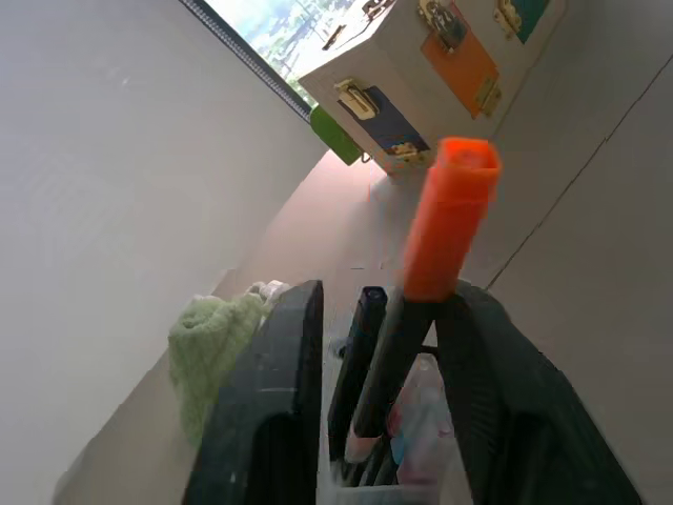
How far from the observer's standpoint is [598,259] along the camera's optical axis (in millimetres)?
189

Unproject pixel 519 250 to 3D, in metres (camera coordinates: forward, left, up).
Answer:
(0.224, -0.100, 0.002)

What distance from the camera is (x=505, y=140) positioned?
0.290m

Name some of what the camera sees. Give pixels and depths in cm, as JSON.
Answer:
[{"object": "orange pen", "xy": [447, 216], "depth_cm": 6.3}]

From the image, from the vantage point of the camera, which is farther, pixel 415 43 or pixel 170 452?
pixel 170 452

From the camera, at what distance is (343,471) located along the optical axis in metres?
0.126

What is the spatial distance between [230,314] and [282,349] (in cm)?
24.9

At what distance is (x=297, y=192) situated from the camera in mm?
568

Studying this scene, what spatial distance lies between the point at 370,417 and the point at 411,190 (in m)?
0.257

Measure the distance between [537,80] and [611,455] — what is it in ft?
0.998

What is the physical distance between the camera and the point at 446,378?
0.273 feet

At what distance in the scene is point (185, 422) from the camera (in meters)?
0.347

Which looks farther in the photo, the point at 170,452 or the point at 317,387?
the point at 170,452

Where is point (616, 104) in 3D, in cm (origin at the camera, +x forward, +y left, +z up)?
(23.3, -16.0, 8.5)

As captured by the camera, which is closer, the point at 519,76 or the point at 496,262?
the point at 496,262

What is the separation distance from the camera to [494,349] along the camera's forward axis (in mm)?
70

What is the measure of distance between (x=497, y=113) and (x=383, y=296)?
0.824 ft

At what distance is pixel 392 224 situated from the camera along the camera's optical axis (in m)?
0.336
